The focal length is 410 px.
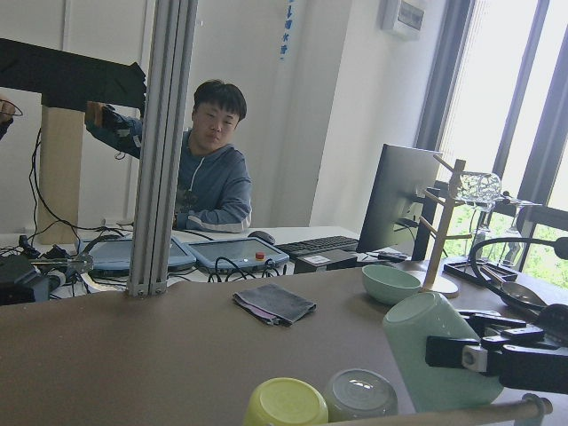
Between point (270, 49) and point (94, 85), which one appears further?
point (270, 49)

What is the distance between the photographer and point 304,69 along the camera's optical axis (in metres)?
2.57

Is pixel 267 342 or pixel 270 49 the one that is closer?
pixel 267 342

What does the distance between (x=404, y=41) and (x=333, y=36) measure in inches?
22.78

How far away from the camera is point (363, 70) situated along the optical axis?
253.9 centimetres

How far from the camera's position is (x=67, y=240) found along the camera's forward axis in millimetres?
1229

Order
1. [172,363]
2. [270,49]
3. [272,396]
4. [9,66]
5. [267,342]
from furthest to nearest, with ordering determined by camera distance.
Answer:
[270,49]
[9,66]
[267,342]
[172,363]
[272,396]

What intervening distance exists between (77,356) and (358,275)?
705 millimetres

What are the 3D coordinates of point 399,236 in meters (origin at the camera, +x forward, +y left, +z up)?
(1.353, -0.378, -0.069)

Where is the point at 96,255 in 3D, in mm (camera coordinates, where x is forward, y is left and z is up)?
(1112, 507, -107)

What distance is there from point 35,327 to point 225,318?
0.29 m

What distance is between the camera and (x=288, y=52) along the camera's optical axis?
2.65m

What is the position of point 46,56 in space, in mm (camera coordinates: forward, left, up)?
(1071, 620, 415)

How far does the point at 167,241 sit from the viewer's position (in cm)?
75.7

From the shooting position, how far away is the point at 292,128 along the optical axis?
8.741 feet

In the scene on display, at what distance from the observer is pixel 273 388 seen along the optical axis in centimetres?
30.8

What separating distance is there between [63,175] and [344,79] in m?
1.76

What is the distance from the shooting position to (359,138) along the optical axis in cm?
268.8

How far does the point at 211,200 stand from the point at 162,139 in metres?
1.00

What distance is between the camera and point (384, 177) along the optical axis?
1138 millimetres

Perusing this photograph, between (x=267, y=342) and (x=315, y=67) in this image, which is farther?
(x=315, y=67)

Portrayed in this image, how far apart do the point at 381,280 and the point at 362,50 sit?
1904mm

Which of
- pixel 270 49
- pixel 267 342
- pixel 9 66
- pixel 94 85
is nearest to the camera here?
pixel 267 342
